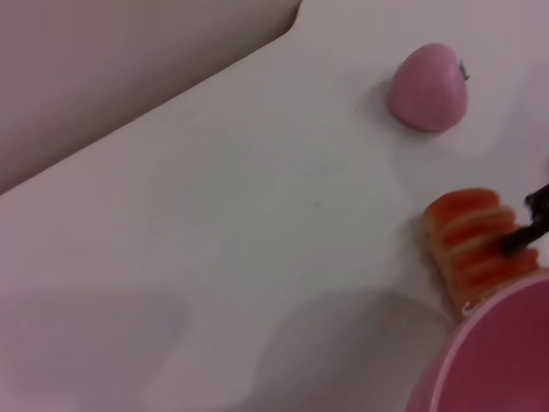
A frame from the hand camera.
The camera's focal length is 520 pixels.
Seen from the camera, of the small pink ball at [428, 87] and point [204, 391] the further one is the small pink ball at [428, 87].
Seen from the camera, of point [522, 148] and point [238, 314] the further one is point [522, 148].
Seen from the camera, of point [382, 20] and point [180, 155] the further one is point [382, 20].
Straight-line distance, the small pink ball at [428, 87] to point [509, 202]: 10.5 centimetres.
